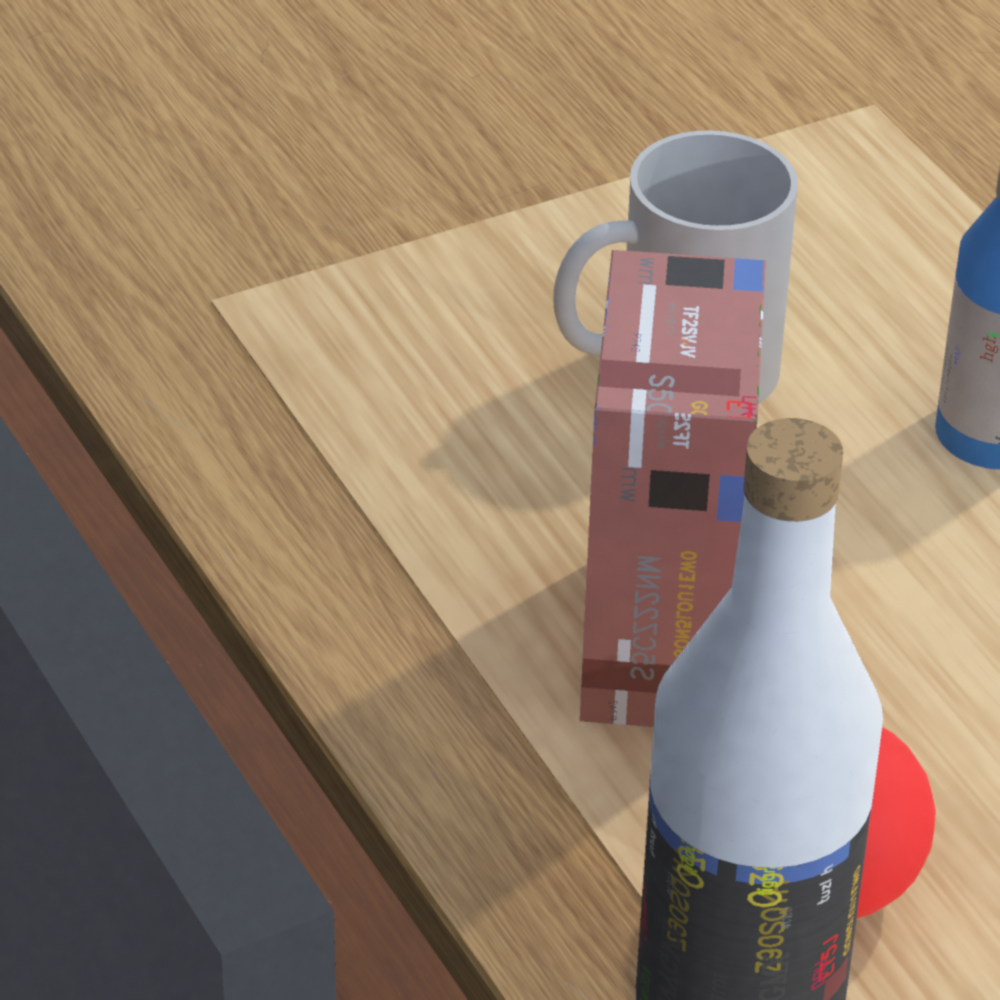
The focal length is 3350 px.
Query: Give me the range from the camera to the bottle seen at x=763, y=758.
1. 1.1 m 2. 0.1 m 3. 0.5 m 4. 0.3 m
Result: 1
Query: Can you tell me whether the spot at pixel x=444, y=411 or the box seen at x=665, y=466 is closer to the camera?
1. the box seen at x=665, y=466 2. the spot at pixel x=444, y=411
Result: 1
Query: camera to the spot at pixel x=693, y=487 distance pls
1. 0.3 m 2. 1.3 m 3. 0.6 m 4. 0.2 m
Result: 2
Query: What's the distance to the spot at pixel x=647, y=736 from the camera position?
1. 1.4 m 2. 2.0 m
Result: 1
Query: How far away does the spot at pixel x=657, y=541 sit from the point where this was shot?
1. 5.3 m 2. 0.6 m 3. 1.3 m 4. 2.6 m
Result: 3
Query: What distance is there between the bottle seen at x=763, y=758 and the box seen at x=665, y=466?
1. 0.5 m 2. 0.2 m 3. 0.1 m
Result: 2
Query: Quick one: depth of the spot at pixel x=1, y=287?
1. 1.6 m 2. 4.1 m 3. 2.5 m
Result: 1
